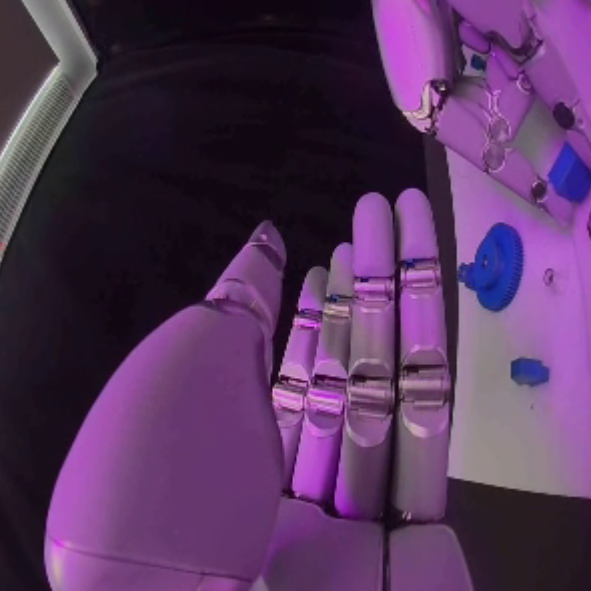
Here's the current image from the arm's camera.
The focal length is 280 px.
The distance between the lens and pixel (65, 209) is 88 centimeters.
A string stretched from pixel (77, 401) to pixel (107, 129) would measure 102 centimeters.
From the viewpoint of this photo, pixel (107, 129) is 101 centimeters away.
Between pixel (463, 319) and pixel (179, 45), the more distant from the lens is pixel (179, 45).
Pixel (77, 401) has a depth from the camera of 63 centimeters.
